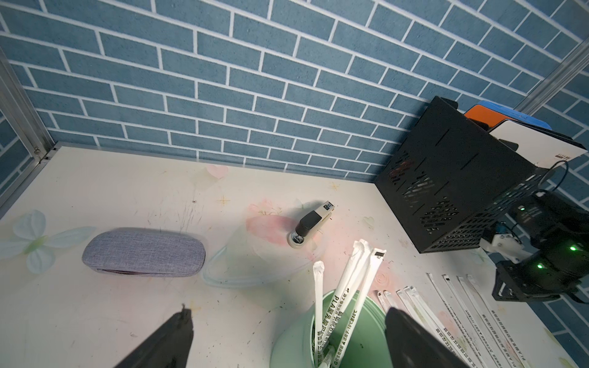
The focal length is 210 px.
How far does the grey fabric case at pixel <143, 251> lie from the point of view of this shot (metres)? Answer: The estimated depth of the grey fabric case at pixel <143, 251> from the camera is 0.309 m.
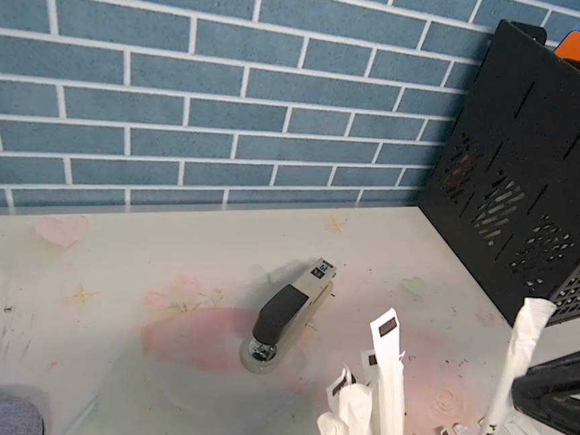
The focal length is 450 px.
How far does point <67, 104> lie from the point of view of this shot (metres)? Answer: The estimated depth of point <67, 104> from the camera is 0.487 m.
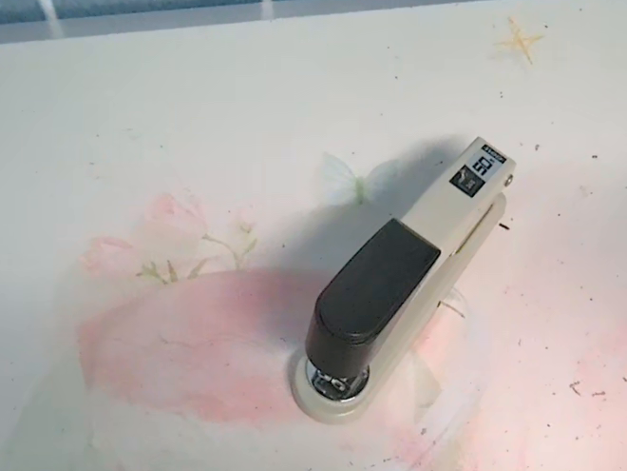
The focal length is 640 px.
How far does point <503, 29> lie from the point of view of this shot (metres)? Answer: The estimated depth of point <503, 29> from the camera is 0.414 m.
